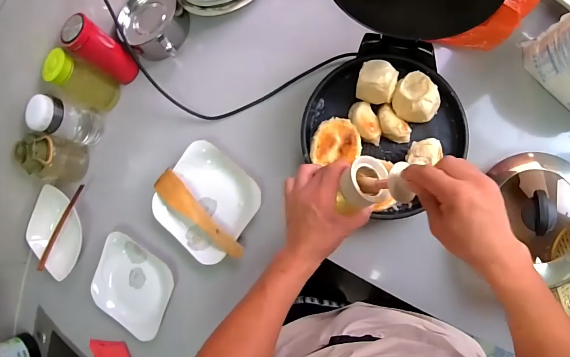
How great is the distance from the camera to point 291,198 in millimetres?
517

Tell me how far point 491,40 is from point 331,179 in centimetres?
45.0

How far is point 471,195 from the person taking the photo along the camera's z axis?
12.97 inches

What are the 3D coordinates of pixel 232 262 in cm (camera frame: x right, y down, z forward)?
(-9.8, 14.6, 64.6)

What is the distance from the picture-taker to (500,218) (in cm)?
32.5

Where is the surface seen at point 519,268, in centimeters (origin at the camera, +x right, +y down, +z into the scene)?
(23.0, 9.5, 31.0)

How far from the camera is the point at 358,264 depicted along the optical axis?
125.6cm

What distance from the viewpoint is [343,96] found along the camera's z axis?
0.633 metres

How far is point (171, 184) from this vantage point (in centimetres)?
65.6

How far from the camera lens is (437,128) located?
60.5 centimetres

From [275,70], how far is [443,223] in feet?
1.773

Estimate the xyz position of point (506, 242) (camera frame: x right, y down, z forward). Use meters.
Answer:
(0.221, 0.069, 0.321)

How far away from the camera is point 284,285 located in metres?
0.450

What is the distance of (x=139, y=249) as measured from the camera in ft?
2.216

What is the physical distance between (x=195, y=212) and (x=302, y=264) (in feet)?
0.872
